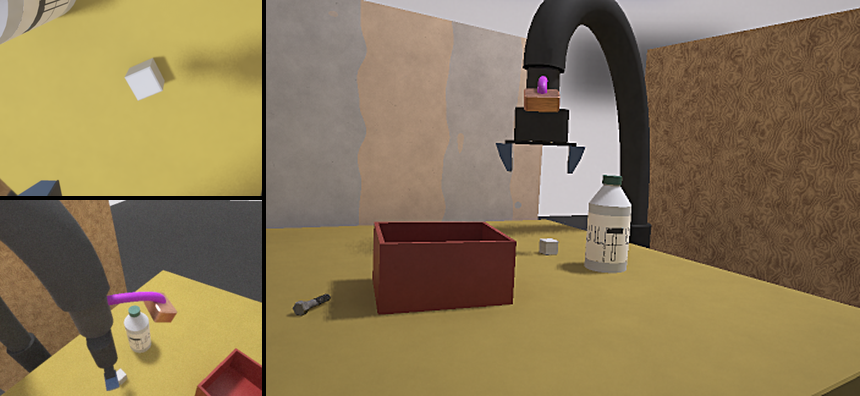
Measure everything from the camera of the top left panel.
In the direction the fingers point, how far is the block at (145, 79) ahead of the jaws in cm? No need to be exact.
11 centimeters
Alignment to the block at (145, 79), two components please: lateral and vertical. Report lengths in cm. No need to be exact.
2 centimeters to the left, 1 centimeter up
